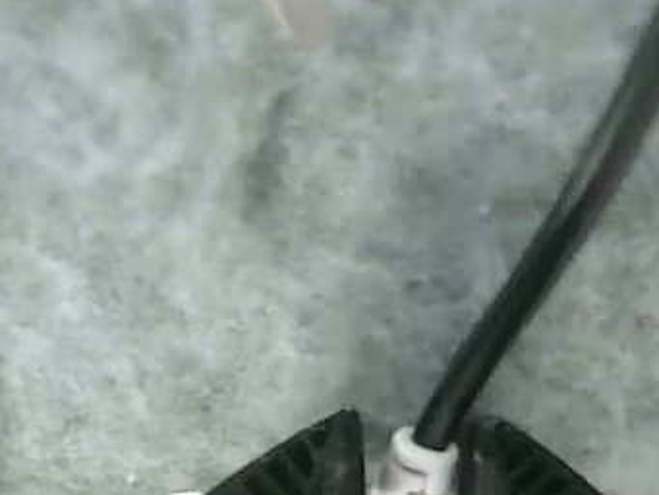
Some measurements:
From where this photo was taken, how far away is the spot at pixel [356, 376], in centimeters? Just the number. 11.8
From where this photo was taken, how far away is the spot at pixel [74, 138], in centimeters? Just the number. 10.9
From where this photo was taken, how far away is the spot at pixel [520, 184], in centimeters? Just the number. 10.4
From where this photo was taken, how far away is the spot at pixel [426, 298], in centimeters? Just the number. 11.2
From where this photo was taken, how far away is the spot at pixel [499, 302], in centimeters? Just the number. 11.0
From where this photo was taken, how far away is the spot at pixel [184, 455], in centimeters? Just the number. 12.7
